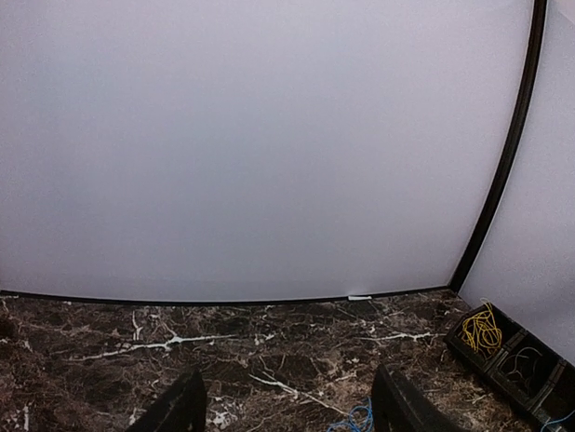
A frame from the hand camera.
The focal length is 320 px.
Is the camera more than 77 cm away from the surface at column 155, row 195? no
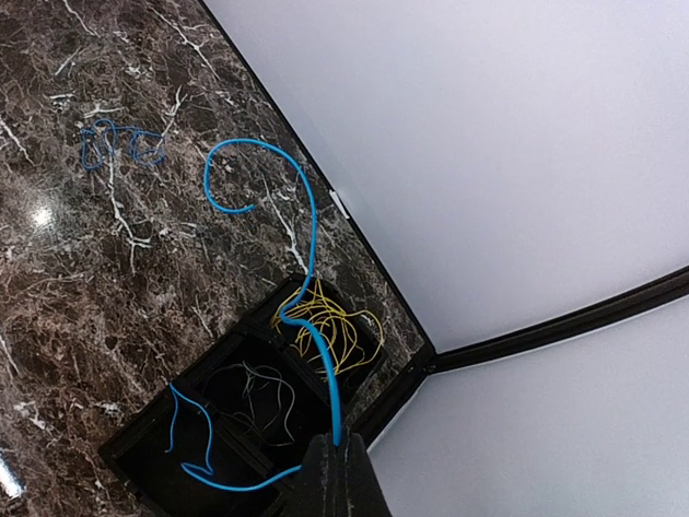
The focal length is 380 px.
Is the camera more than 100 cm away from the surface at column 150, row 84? no
